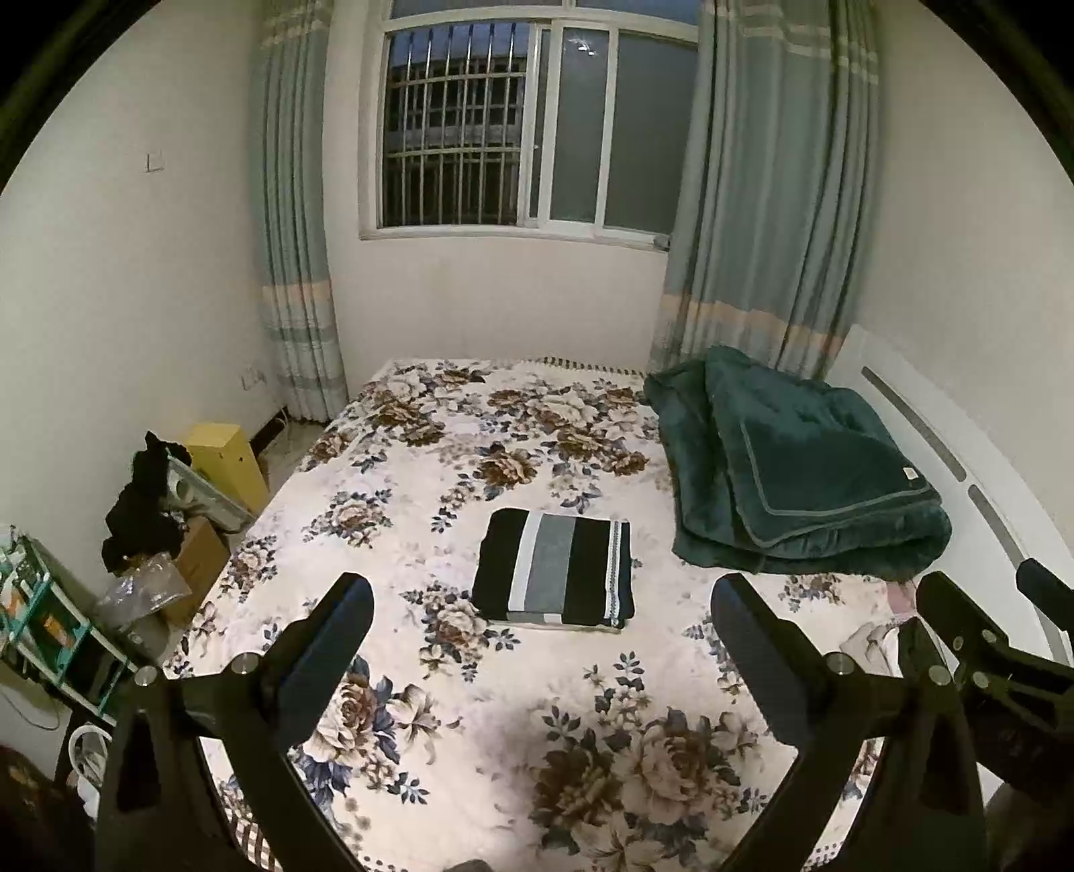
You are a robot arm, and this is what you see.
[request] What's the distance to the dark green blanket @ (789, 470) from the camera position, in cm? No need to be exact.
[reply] 74
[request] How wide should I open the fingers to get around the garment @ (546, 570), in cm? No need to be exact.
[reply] 29
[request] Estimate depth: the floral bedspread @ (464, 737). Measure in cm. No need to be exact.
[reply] 52
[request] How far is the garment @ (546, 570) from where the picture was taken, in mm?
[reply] 734
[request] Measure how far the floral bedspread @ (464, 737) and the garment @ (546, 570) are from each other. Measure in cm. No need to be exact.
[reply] 34
